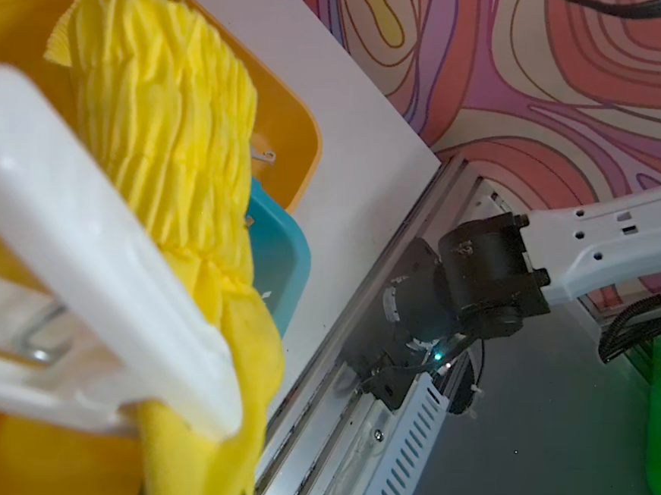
Distance of the point at (570, 140) from the lens?
Options: 74.3cm | 146.1cm
Answer: 74.3cm
So how far is the point at (140, 326) from the point at (510, 465)?
Options: 60.6cm | 35.6cm
Answer: 60.6cm
Compute the norm of the vector from the point at (454, 251) to the point at (570, 140).
Options: 23.8cm | 33.5cm
Answer: 33.5cm
Is the distance from the camera to the point at (140, 326) smaller than the distance from the camera to the point at (510, 465)?
Options: No | Yes
Answer: Yes
